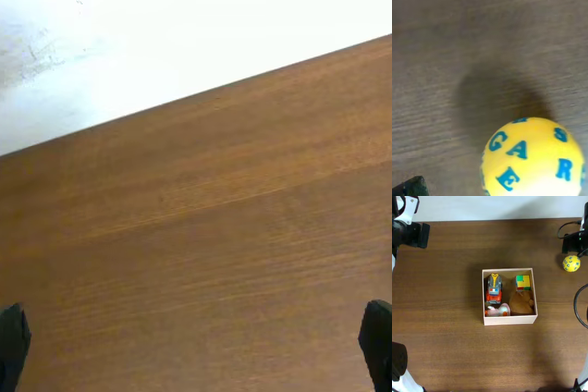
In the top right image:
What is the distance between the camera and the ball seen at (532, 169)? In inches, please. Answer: 4.9 in.
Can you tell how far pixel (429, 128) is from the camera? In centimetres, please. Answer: 20.0 cm.
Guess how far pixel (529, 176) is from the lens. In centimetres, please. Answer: 12.4 cm.
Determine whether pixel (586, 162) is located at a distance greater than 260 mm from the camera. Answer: No.
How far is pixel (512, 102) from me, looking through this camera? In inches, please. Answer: 7.3 in.
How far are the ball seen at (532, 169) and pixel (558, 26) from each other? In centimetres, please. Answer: 11.0 cm.
